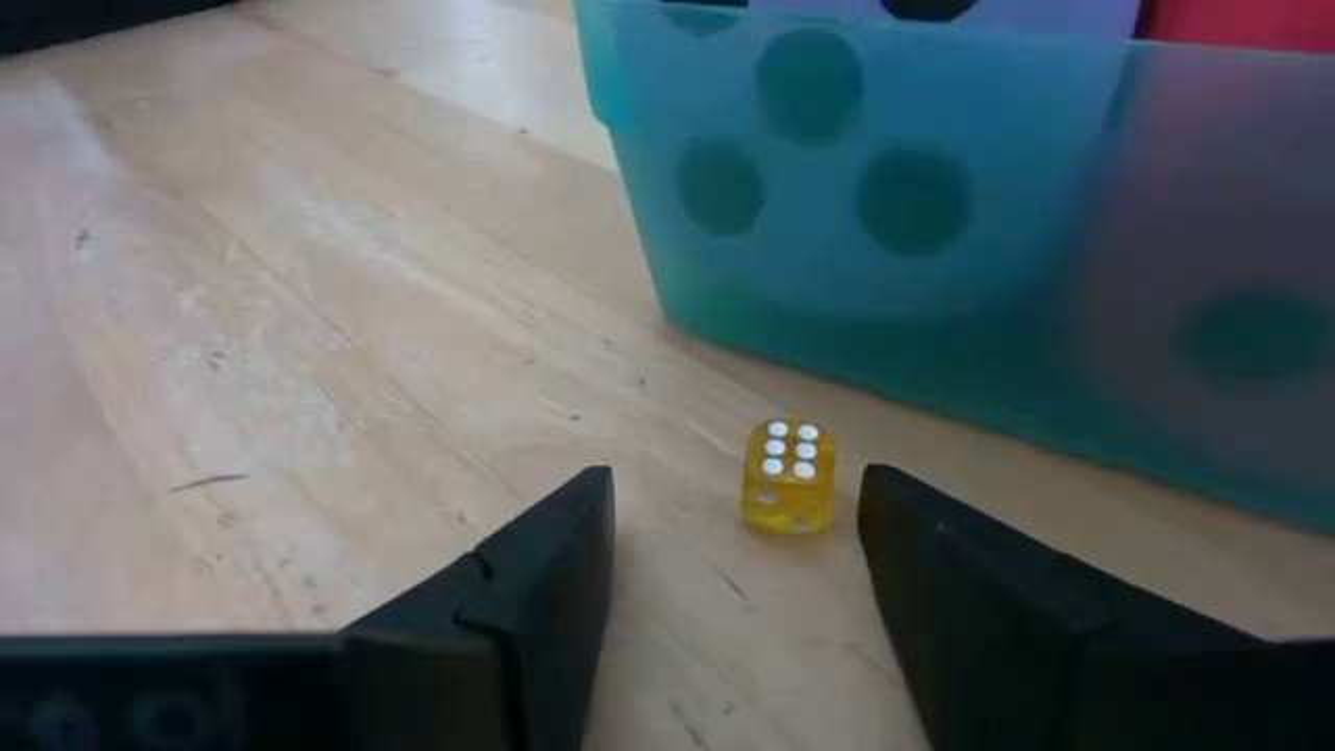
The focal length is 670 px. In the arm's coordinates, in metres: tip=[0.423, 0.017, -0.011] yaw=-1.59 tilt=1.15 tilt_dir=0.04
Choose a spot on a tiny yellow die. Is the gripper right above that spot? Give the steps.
Tiny yellow die: pixel (791, 478)
Spot straight below the gripper: (736, 495)
Gap right in the picture ≈ 0.009 m
Gap up in the picture ≈ -0.003 m
Picture right, in the arm's axes = (cos(yaw), sin(yaw)) = (cos(-1.59), sin(-1.59)) = (-0.019, -1.000)
Picture up, in the arm's axes = (-sin(yaw), cos(yaw)) = (1.000, -0.019)
Move = gap right · picture right + gap up · picture up = 0.009 · (-0.019, -1.000) + (-0.003) · (1.000, -0.019) = (-0.003, -0.009) m
Target = tip + move = (0.423, 0.017) + (-0.003, -0.009) = (0.420, 0.008) m
Distance to move = √((-0.003)² + (-0.009)²) = 0.009 m
Lined up (within 0.02 m)? 0.009 < 0.02, so yes
